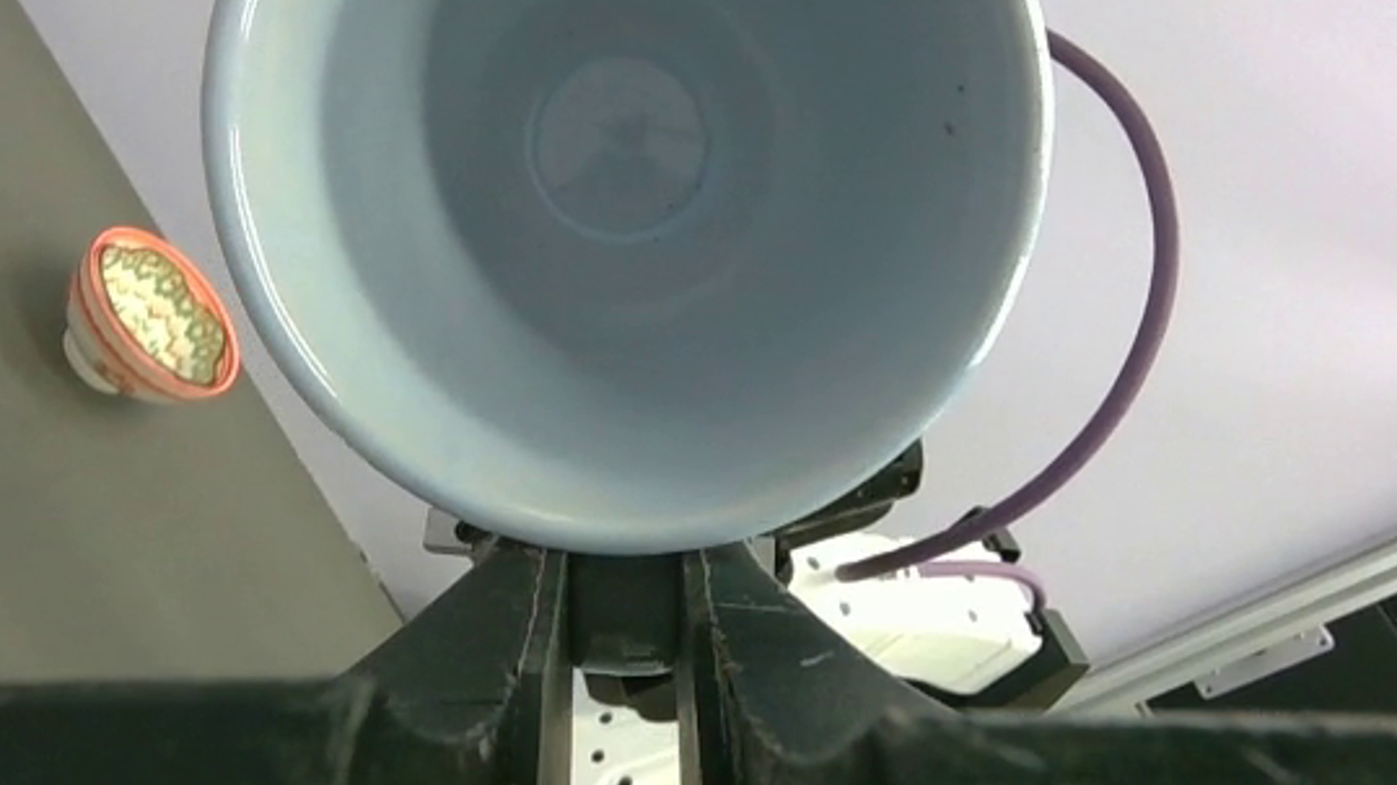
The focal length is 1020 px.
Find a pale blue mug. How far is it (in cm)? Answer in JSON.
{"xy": [628, 104], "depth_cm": 15.2}
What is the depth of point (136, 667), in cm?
52.7
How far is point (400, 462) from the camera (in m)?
0.116
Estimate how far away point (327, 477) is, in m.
0.796
